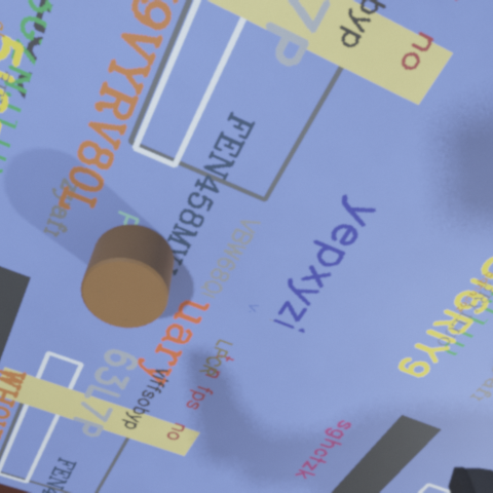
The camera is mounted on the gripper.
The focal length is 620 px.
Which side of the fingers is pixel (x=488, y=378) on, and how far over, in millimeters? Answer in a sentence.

The arm's lateral step to align the jaws with pixel (x=488, y=378) is 125 mm to the right.

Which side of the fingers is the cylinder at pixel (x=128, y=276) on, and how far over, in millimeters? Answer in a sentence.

The arm's lateral step to align the jaws with the cylinder at pixel (x=128, y=276) is 36 mm to the left.

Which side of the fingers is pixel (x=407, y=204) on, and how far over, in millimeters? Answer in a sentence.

The arm's lateral step to align the jaws with pixel (x=407, y=204) is 72 mm to the right.

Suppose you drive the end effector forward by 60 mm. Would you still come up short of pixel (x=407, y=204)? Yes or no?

yes

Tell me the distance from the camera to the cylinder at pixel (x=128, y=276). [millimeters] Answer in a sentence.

Along the camera's viewing axis, the cylinder at pixel (x=128, y=276) is 235 mm out.

